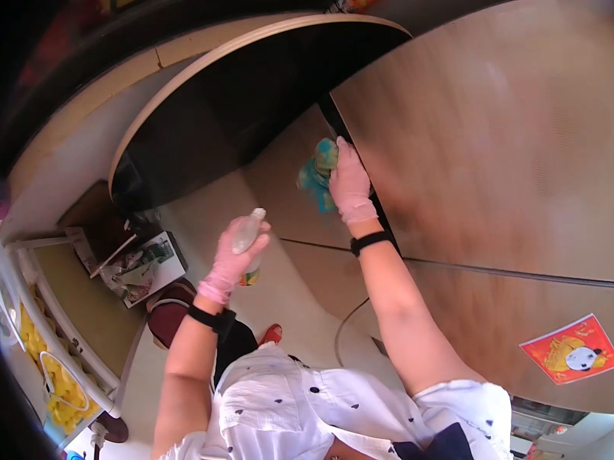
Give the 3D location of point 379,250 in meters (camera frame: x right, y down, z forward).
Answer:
(0.123, 0.035, 0.394)

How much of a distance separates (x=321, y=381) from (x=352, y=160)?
0.380 metres

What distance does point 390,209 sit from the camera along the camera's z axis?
0.451m

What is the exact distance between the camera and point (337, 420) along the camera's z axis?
19.6 cm

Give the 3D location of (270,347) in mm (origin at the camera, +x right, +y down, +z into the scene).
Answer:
(-95, 275, 507)

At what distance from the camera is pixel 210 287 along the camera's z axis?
0.358m

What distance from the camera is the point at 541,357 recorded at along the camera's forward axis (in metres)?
0.251

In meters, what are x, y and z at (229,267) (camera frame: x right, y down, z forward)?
(-0.129, 0.061, 0.375)

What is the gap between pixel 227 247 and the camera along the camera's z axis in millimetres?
386

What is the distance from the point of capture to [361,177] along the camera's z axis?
0.439m

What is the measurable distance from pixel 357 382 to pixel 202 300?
0.265 meters

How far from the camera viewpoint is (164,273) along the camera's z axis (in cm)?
71.5

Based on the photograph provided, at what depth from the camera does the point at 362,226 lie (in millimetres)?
423

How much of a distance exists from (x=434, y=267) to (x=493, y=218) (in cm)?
18.6

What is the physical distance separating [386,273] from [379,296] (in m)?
0.041

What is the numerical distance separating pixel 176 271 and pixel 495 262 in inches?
34.63

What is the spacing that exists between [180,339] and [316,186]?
41.4 centimetres

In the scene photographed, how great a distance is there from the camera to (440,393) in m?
0.185
